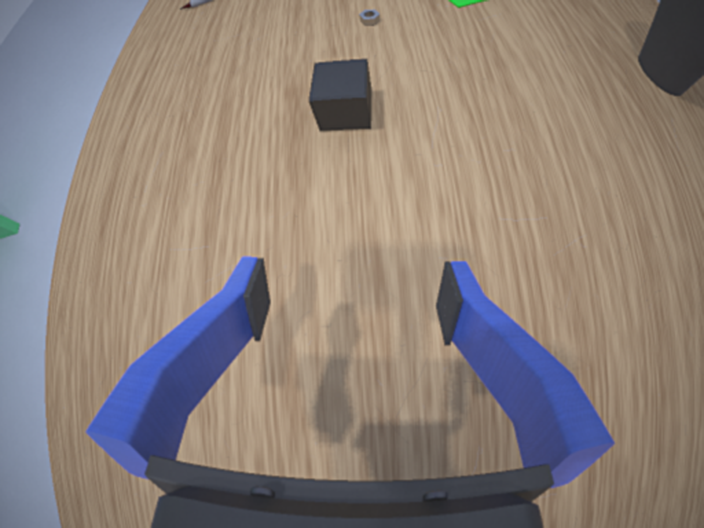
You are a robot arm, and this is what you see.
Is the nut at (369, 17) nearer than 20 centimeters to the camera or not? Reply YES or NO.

NO

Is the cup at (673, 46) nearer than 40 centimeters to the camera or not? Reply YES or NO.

YES

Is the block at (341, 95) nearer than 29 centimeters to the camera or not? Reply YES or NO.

YES

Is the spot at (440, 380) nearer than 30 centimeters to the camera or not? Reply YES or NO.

YES

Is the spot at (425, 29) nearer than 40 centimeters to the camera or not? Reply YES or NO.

YES

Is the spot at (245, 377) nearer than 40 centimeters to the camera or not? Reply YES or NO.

YES

